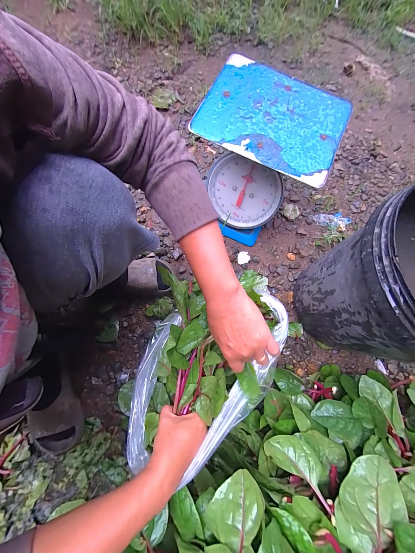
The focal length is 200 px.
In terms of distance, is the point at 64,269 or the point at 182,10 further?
the point at 182,10

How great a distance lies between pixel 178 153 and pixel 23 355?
1.126ft

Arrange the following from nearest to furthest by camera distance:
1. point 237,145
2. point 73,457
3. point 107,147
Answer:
point 107,147, point 237,145, point 73,457

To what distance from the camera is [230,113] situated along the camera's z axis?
41.9 centimetres

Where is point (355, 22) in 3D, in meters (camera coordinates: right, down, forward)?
(0.645, -1.102, 0.822)

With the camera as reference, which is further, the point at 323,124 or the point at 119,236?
the point at 323,124

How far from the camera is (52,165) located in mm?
173

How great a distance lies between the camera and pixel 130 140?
0.685ft

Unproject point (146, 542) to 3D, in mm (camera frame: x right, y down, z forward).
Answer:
(-87, 384, 306)

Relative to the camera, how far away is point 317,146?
40.4 centimetres

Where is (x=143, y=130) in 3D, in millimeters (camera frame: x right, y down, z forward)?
(-69, -160, 217)

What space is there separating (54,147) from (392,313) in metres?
0.424

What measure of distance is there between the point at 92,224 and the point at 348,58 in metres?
1.267

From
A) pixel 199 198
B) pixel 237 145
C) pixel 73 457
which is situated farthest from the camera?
pixel 73 457

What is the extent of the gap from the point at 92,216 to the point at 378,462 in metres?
0.548

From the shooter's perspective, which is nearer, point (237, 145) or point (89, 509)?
point (89, 509)

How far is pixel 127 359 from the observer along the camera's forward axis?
571 millimetres

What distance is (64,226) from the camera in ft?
0.601

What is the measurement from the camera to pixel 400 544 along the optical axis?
0.296 metres

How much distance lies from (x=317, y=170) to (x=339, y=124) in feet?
0.438

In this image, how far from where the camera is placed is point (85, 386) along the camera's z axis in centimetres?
55.7

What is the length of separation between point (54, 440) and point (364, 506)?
654mm

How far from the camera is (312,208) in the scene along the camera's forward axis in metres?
0.671
